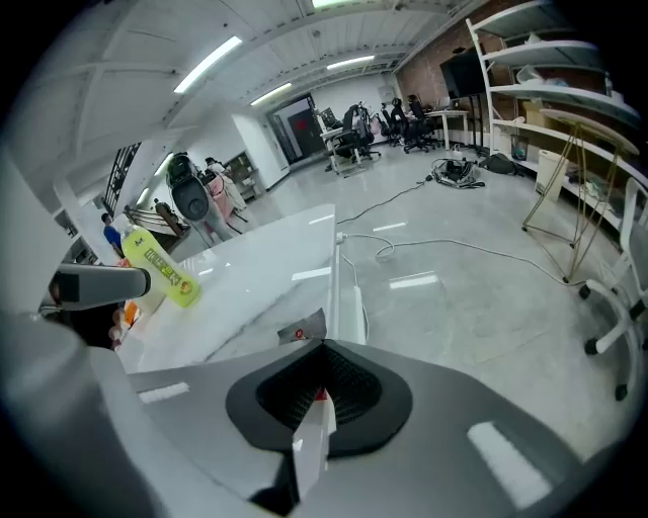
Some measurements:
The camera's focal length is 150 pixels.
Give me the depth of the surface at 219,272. 30.6 cm
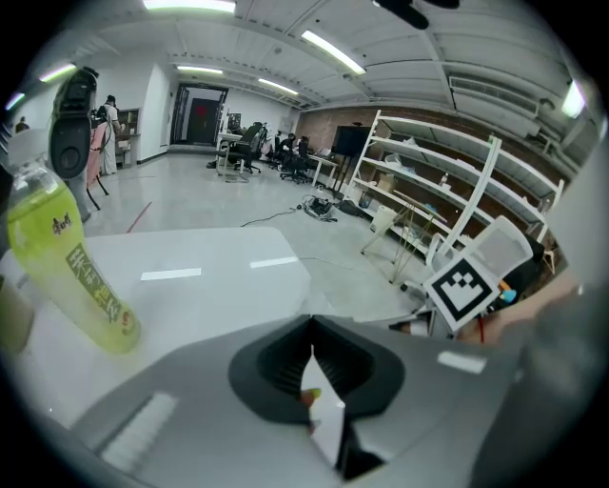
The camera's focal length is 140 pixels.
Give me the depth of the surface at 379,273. 119.1 cm
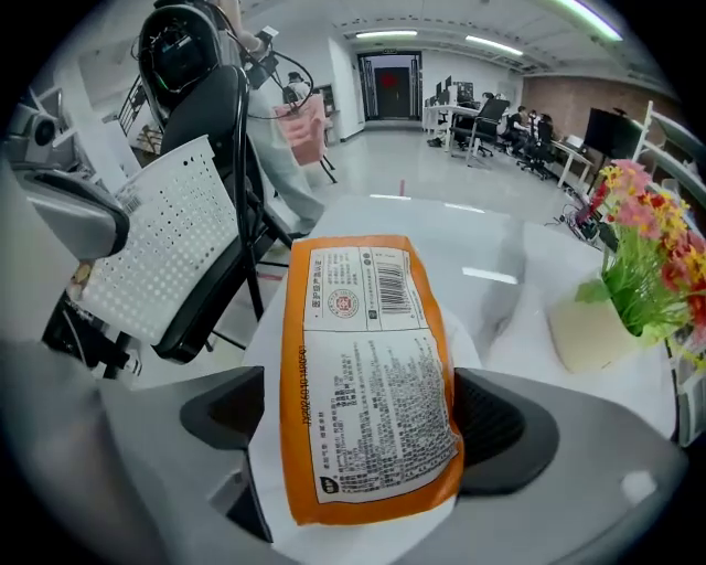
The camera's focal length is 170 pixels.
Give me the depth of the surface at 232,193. 28.7 cm
